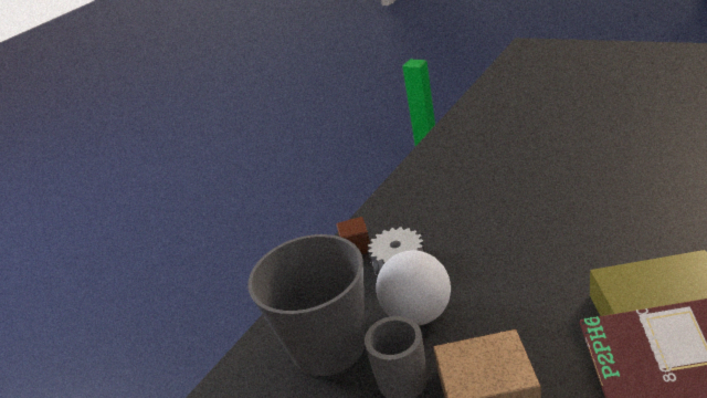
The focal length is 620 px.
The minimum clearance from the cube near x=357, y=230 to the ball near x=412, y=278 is 7.0 cm.
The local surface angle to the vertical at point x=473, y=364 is 90 deg.
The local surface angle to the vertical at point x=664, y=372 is 68 deg.
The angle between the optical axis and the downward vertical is 57 deg.
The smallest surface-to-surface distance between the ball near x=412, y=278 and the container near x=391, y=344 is 1.9 cm.
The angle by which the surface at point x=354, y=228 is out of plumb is 89 deg.
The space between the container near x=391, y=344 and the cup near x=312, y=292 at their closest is 1.5 cm.
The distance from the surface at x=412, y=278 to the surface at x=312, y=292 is 9.7 cm.
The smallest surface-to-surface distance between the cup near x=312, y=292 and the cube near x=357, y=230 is 7.5 cm.
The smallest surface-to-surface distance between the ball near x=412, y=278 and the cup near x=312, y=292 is 1.3 cm.
